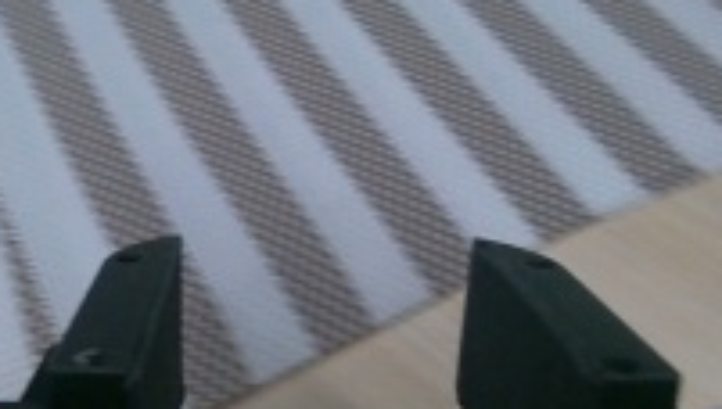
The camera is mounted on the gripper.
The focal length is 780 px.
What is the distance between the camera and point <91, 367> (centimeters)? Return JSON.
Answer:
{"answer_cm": 6.7}
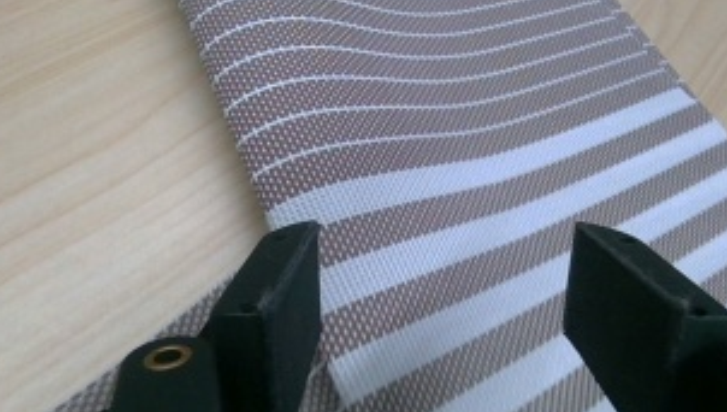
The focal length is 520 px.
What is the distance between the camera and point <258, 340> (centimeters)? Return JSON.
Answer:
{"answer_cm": 7.0}
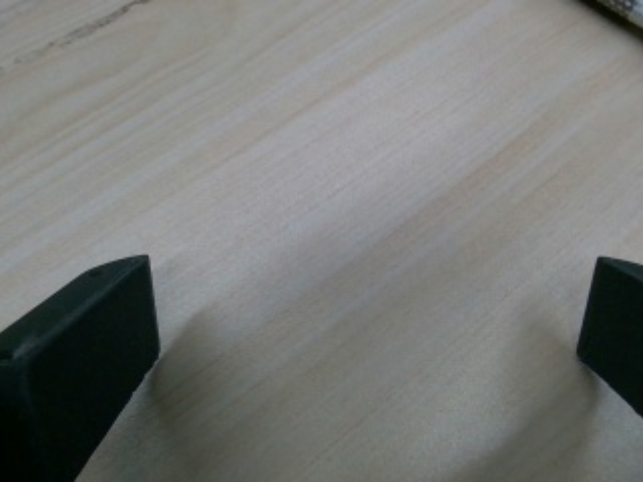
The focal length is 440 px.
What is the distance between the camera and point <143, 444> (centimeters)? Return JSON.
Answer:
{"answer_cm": 9.2}
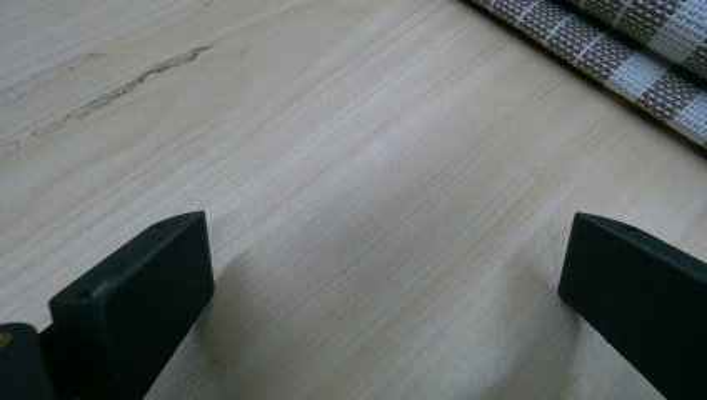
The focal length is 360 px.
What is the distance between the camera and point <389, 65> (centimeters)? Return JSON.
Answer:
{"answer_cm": 13.4}
